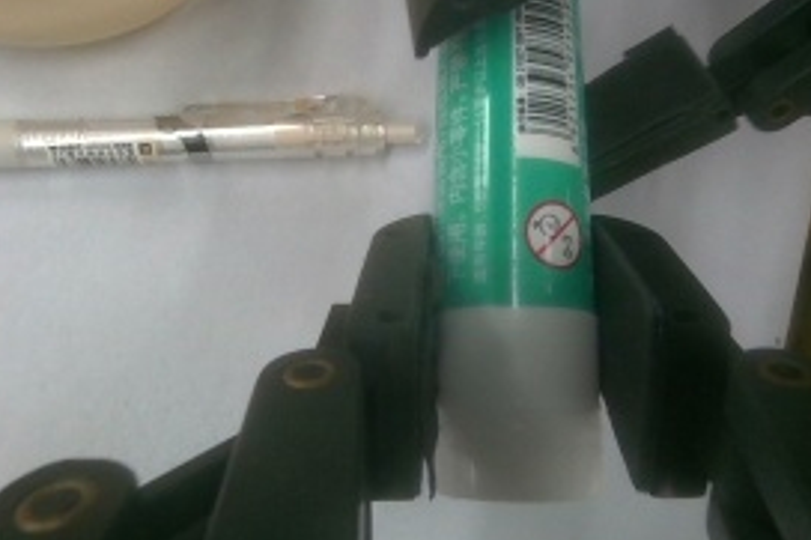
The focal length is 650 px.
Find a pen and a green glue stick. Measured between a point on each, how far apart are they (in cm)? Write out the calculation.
Pen: pixel (320, 126), depth: about 16.4 cm
Green glue stick: pixel (517, 395), depth: about 7.8 cm
Offset in the image plane: about 6.2 cm
Depth offset = 16.4 - 7.8 = 8.6 cm
Straight-line distance = sqrt(offset in the image plane^2 + depth offset^2) = sqrt(6.2^2 + 8.6^2) = 10.6 cm
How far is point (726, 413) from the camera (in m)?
0.068
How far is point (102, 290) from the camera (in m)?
0.157
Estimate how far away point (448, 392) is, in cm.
8.0
